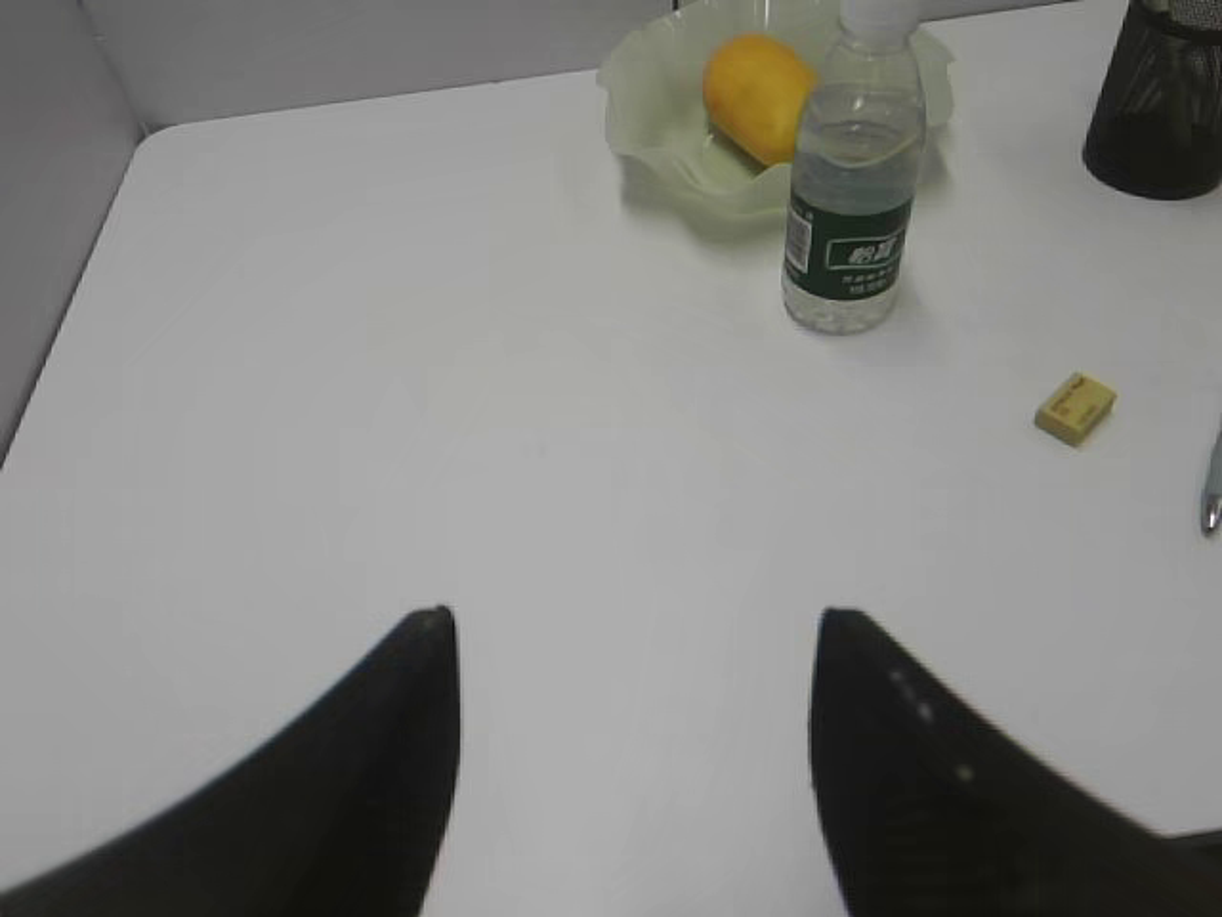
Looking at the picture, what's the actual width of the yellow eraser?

0.9 inches

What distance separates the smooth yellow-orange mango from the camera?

22.0 inches

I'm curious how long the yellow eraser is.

1.3 inches

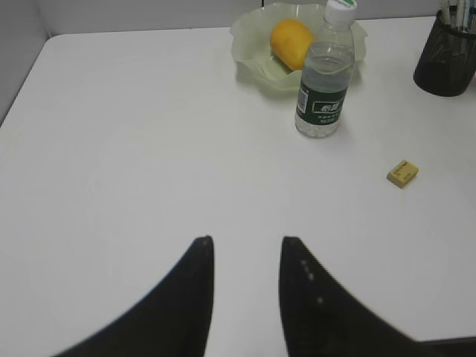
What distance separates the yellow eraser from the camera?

17.2 inches

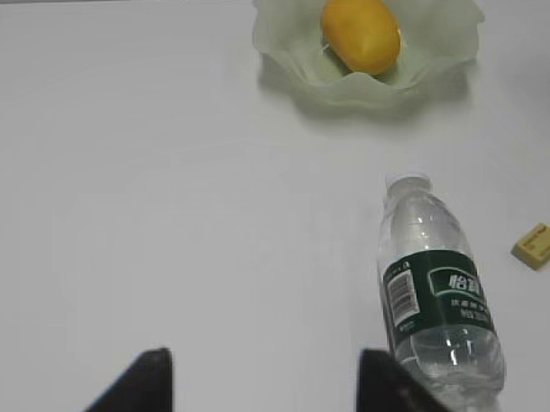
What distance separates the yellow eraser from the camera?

17.3 inches

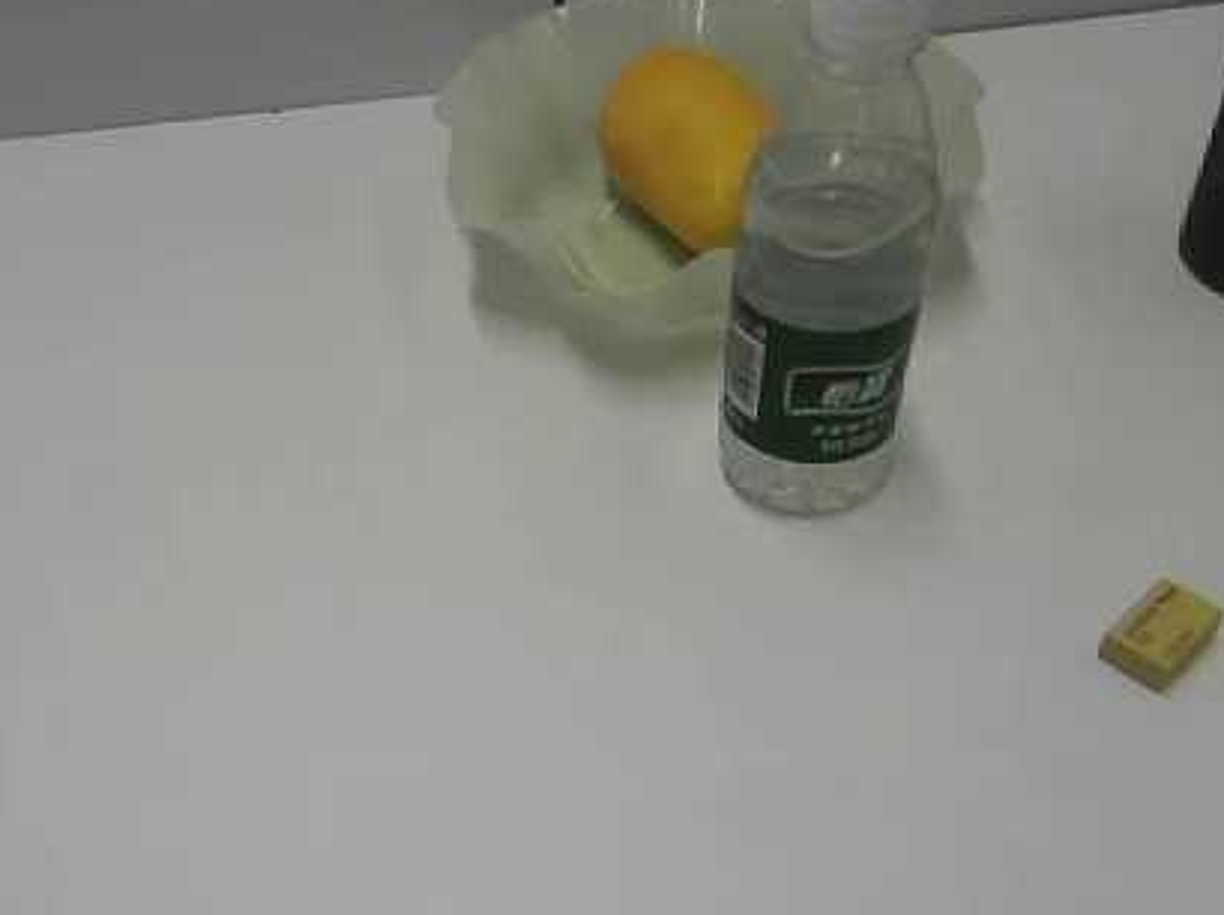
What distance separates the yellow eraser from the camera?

17.5 inches

